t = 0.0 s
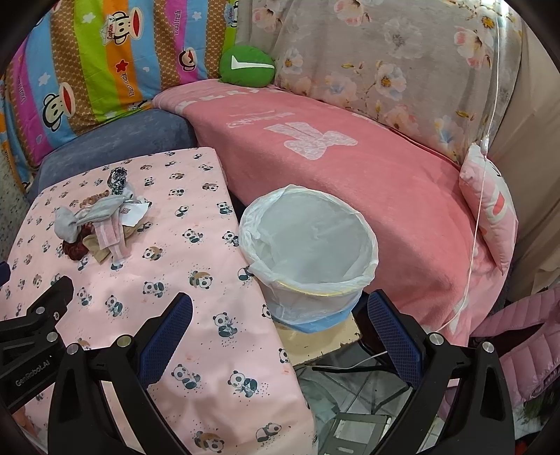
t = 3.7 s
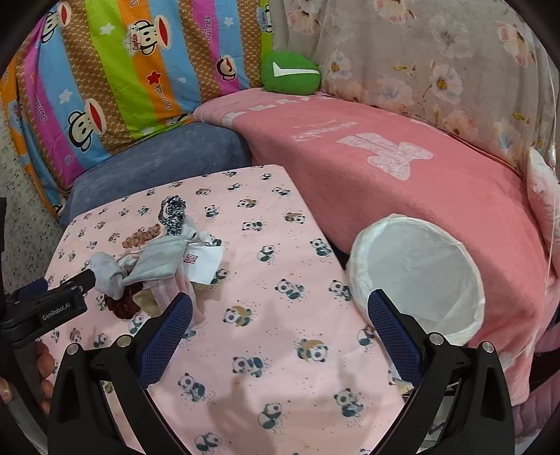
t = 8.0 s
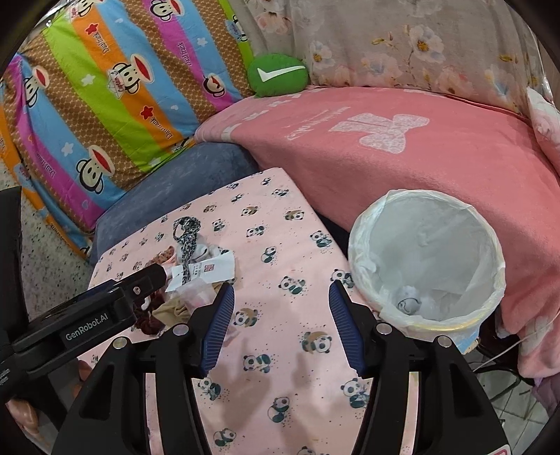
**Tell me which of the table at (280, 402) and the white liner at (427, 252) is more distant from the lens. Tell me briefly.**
The white liner is the farther one.

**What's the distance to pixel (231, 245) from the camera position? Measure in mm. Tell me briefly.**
Maybe 377 millimetres.

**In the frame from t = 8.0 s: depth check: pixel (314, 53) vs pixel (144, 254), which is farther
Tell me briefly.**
Probably pixel (314, 53).

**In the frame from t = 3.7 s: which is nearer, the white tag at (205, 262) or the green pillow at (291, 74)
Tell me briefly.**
That would be the white tag.

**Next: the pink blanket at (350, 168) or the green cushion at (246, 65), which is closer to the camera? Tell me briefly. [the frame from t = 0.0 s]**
I'd say the pink blanket.

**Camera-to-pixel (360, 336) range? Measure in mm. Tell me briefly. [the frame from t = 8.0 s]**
The depth is 78 millimetres.

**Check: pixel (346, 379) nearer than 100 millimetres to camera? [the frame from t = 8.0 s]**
No.

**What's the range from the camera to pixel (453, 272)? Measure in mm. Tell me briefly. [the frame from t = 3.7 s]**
It's roughly 310 millimetres from the lens.

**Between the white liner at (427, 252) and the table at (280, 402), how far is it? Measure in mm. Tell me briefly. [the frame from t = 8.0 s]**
My estimate is 385 millimetres.

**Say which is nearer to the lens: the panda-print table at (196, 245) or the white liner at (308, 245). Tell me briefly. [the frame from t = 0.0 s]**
The panda-print table is the nearer one.

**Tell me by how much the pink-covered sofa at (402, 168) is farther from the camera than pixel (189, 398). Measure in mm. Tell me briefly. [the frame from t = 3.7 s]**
249 millimetres.

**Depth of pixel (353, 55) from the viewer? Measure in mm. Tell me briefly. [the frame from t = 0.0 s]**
I'd say 701 millimetres.

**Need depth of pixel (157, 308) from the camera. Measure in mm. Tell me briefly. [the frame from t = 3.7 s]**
It's about 235 millimetres away.

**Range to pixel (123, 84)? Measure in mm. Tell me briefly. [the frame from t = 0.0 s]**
Estimated at 632 millimetres.

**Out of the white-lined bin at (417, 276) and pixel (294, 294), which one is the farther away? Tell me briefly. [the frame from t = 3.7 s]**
the white-lined bin at (417, 276)

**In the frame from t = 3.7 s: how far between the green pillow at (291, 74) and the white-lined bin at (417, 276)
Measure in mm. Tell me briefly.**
Approximately 1151 millimetres.

